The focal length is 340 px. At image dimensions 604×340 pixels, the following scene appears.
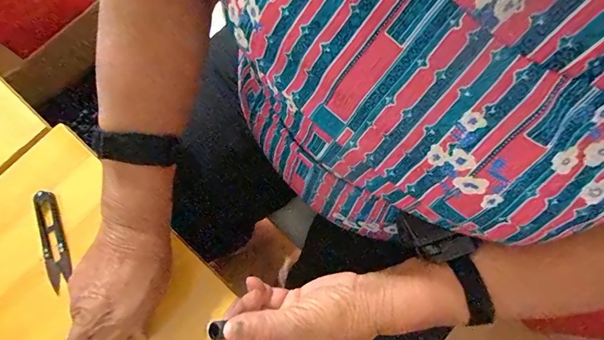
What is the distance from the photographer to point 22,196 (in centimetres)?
36.0

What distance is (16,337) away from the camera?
0.329 metres

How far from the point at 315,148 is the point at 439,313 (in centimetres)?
15.8

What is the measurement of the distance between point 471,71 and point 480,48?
0.012 metres

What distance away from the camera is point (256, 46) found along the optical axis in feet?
0.737

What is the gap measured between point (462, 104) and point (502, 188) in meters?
0.051

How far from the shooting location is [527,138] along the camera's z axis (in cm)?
16.7

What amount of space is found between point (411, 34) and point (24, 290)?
1.372 ft

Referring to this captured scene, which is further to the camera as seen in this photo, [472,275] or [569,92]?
[472,275]

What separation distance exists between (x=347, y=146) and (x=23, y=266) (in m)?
0.353

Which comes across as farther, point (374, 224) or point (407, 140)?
point (374, 224)

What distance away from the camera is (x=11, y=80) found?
685 mm

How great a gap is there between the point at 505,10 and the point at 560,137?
0.218ft

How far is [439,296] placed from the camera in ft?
0.854

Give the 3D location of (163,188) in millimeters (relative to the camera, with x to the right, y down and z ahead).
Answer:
(-120, 16, 294)

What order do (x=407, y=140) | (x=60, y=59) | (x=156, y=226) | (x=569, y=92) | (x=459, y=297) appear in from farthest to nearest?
(x=60, y=59)
(x=156, y=226)
(x=459, y=297)
(x=407, y=140)
(x=569, y=92)

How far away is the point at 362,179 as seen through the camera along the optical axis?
0.265 metres

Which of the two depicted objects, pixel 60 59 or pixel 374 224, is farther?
pixel 60 59

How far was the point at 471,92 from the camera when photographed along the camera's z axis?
172 mm

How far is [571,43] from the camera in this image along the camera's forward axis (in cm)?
13.7

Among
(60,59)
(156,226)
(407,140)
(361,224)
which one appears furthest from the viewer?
(60,59)

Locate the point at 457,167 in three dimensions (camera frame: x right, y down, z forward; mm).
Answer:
(87, -1, 191)

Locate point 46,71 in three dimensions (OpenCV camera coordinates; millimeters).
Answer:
(-543, -209, 726)
